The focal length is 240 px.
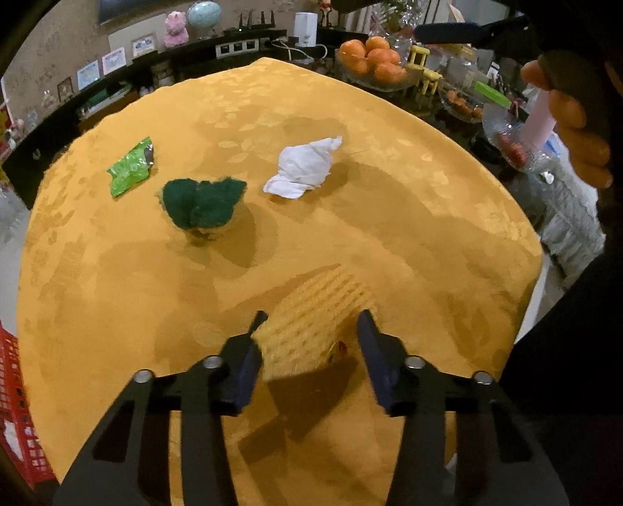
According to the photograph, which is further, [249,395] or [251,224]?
[251,224]

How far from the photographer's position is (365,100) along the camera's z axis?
296mm

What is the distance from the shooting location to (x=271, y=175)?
0.193m

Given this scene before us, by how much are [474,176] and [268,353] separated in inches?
10.52

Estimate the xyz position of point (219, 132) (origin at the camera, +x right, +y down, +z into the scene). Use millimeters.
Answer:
(-104, -143, 232)

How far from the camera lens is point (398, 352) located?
84 mm

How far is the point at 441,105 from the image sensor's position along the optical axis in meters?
0.390

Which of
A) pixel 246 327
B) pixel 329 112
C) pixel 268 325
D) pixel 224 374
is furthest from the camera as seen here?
pixel 329 112

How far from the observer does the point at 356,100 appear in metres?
0.299

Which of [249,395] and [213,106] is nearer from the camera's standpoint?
[249,395]

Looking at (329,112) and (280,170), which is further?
(329,112)

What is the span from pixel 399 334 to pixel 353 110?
28.8 cm

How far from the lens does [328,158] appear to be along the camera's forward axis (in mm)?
180

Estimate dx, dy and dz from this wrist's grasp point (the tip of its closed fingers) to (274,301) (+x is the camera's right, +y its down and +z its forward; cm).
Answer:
(-2.1, -1.1, 0.4)

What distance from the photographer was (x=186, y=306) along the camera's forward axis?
127 mm

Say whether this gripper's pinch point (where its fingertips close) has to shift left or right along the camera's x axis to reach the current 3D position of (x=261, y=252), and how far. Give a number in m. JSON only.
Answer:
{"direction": "left", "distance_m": 0.032}

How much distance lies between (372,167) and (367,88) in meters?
0.290

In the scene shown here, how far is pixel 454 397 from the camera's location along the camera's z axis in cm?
6.0

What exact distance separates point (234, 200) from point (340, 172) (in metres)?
0.105

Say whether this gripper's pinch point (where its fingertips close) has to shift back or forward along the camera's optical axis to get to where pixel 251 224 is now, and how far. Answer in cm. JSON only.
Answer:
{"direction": "forward", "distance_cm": 3.2}

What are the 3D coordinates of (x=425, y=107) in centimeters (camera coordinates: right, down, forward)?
(25.8, -34.4, 42.2)

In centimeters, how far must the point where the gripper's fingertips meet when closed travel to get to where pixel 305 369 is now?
3.2

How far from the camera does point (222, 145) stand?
0.216 m

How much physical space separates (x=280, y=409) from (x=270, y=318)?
4.8 cm

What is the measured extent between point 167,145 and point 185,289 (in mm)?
193

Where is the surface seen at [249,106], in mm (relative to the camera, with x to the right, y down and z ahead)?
(-85, -211, 276)

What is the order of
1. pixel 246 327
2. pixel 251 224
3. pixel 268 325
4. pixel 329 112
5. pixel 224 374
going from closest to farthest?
pixel 224 374 < pixel 268 325 < pixel 246 327 < pixel 251 224 < pixel 329 112
